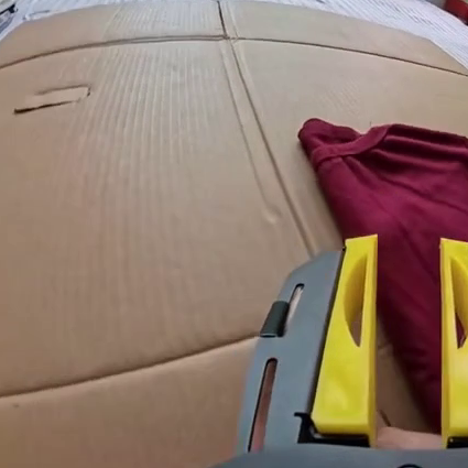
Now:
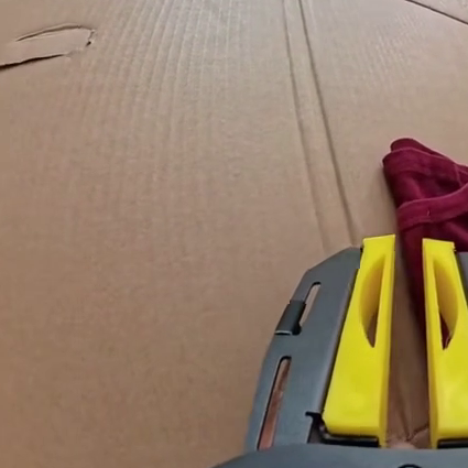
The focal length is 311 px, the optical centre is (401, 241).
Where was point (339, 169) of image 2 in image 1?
[273, 146]
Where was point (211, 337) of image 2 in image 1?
[181, 242]
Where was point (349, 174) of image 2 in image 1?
[281, 148]
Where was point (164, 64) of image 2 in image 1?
[146, 102]
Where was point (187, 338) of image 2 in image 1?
[163, 243]
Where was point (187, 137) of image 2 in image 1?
[166, 137]
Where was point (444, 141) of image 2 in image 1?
[357, 126]
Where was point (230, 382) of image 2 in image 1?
[192, 270]
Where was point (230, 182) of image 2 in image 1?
[196, 158]
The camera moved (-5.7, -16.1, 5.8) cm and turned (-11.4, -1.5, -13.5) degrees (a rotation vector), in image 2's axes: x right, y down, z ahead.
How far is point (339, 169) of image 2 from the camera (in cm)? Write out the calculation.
In image 1: (273, 146)
Lens distortion: too large to triangulate
Estimated depth ≈ 28.5 cm
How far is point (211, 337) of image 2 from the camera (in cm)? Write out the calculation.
In image 1: (181, 242)
Lens distortion: too large to triangulate
Estimated depth ≈ 18.5 cm
